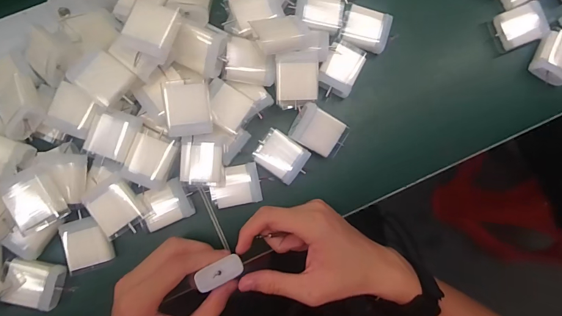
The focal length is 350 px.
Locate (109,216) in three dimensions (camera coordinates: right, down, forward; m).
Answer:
(-0.164, 0.057, 0.332)

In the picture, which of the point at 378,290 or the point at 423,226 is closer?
the point at 378,290

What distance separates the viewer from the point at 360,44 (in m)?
0.374

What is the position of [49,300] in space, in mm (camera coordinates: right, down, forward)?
(-227, 139, 339)

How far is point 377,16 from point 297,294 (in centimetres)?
29.4

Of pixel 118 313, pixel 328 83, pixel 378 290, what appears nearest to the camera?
pixel 118 313

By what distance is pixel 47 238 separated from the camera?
1.130 ft

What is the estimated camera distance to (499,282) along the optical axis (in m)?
1.072

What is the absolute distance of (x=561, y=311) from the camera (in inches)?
43.48

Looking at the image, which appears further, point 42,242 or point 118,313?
point 42,242

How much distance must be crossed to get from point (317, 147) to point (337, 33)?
4.96 inches

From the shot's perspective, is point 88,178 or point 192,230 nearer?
point 88,178

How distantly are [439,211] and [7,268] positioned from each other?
3.464 feet

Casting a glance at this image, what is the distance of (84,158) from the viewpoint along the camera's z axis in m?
0.344

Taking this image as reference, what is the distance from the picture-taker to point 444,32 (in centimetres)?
43.1

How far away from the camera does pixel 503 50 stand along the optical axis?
39.5 centimetres

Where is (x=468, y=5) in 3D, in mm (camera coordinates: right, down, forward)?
(221, -180, 408)

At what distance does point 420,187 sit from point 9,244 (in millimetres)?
1012

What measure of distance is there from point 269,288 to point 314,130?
0.518 ft

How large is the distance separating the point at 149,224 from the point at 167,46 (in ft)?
0.568

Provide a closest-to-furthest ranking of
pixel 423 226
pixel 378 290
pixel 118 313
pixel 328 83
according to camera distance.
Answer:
pixel 118 313
pixel 378 290
pixel 328 83
pixel 423 226

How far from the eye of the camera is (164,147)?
0.343 metres

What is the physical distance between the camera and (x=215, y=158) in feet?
1.116
